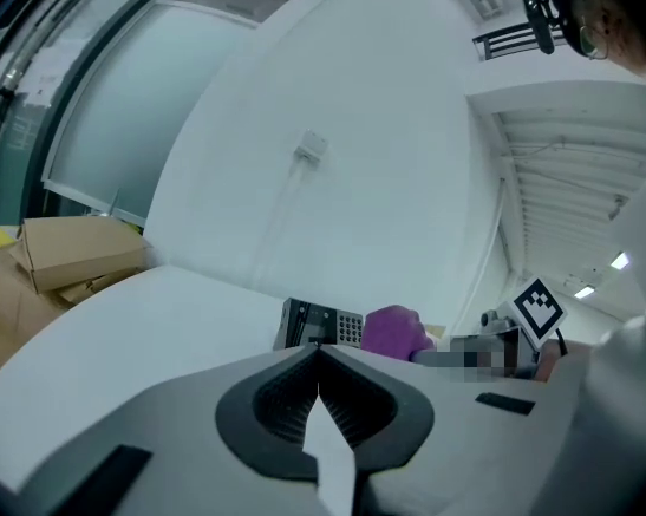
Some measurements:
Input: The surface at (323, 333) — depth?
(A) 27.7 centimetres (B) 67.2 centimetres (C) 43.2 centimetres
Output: A
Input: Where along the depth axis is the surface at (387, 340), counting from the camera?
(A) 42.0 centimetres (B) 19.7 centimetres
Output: B
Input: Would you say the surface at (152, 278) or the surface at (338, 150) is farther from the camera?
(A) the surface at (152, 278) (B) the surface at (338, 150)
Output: B
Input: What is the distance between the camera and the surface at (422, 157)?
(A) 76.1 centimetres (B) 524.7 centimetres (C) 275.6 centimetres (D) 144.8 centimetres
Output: A
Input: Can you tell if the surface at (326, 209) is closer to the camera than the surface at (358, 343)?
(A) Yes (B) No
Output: B
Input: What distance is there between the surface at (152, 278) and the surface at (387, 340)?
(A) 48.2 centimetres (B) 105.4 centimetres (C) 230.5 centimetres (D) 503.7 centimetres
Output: A
